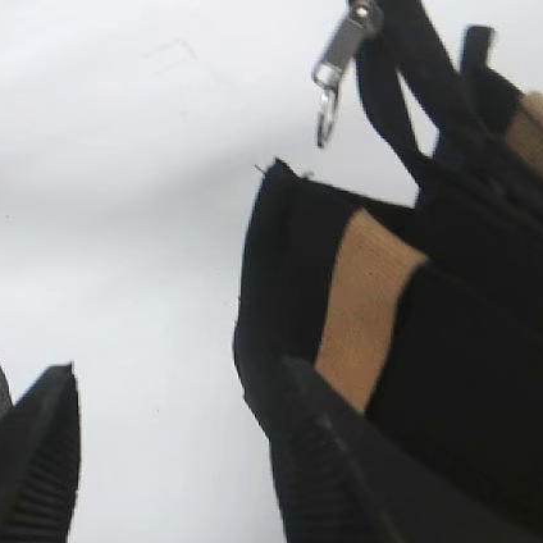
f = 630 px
Input: Could you work out how far sideways the hand must move to line up with the bag at (487, 410)?
A. 10 centimeters to the left
B. 10 centimeters to the right
Output: B.
Input: In gripper-forward terms, how far away is the bag at (487, 410) from the tips?
A. 2 centimeters
B. 7 centimeters
C. 4 centimeters
D. 12 centimeters
Output: B.
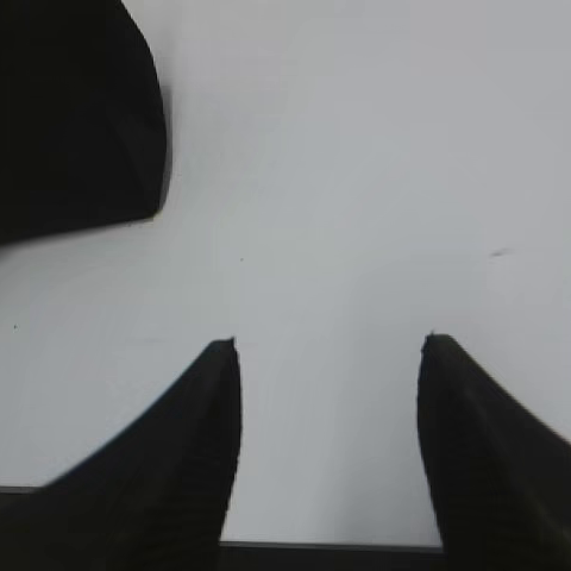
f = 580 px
Input: Could you work out how far sideways the hand must move to line up with the bag at (61, 119)?
A. 16 centimeters to the right
B. 16 centimeters to the left
Output: B.
Input: In gripper-forward terms, how far away is the bag at (61, 119) from the tips?
A. 51 centimeters
B. 28 centimeters
C. 94 centimeters
Output: B.
